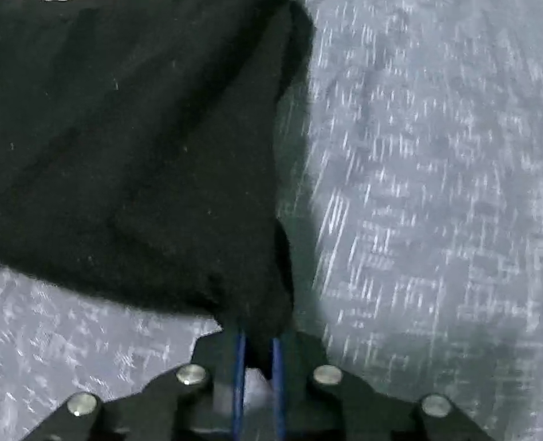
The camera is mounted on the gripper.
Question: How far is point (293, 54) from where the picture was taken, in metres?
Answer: 0.215

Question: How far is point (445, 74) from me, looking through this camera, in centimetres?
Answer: 19.7

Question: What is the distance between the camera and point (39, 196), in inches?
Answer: 6.4

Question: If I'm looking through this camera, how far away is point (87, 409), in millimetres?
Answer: 62

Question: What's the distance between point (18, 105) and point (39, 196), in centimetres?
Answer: 10.1

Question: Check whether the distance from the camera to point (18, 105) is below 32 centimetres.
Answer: yes

